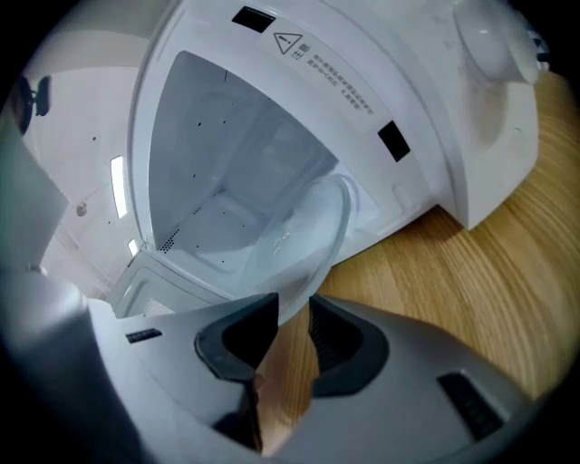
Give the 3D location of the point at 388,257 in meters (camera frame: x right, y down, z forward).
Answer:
(0.092, 0.029, 0.118)

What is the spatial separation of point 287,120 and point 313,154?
0.09 m

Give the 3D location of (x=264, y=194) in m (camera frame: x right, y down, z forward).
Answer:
(-0.084, -0.094, 0.368)

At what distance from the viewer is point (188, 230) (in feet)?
0.80

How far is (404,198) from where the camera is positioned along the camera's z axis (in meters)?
0.08

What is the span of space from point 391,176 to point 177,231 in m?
0.33

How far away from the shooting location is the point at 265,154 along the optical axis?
0.960 feet

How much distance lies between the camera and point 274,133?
26.0 centimetres

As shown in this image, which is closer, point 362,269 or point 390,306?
point 390,306

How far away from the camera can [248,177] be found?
1.091 ft

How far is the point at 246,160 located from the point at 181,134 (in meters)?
0.18

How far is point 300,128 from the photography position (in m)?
0.25

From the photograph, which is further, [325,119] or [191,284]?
[191,284]

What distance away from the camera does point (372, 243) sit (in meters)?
0.11

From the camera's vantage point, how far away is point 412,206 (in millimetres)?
84

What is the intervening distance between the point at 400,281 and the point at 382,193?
0.256ft

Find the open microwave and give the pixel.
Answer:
(436,109)

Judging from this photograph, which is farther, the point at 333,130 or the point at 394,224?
the point at 394,224
